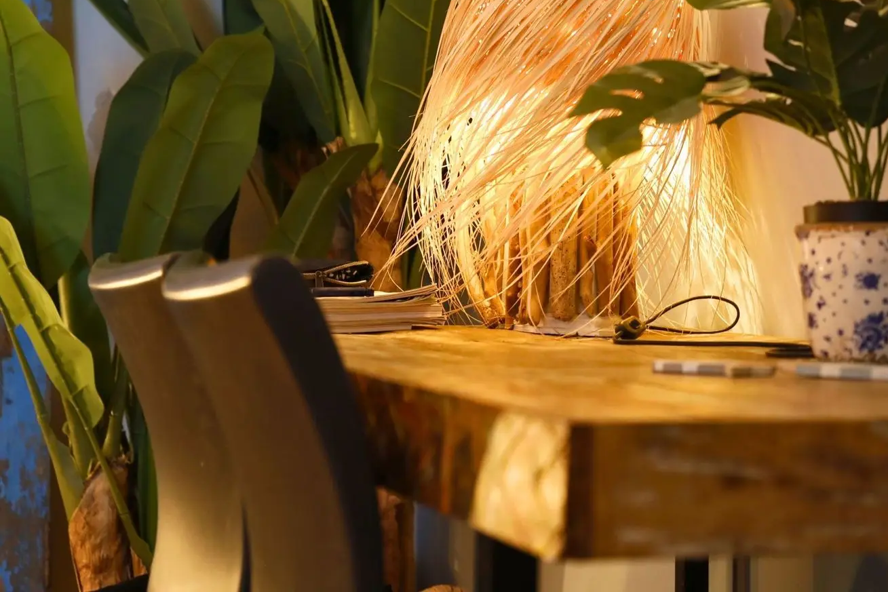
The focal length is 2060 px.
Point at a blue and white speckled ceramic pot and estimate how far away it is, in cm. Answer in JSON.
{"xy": [869, 289], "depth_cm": 170.7}
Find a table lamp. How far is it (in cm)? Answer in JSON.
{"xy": [530, 147], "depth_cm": 208.3}
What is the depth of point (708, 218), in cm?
227.9
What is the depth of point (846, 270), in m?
1.72
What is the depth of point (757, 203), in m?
2.32
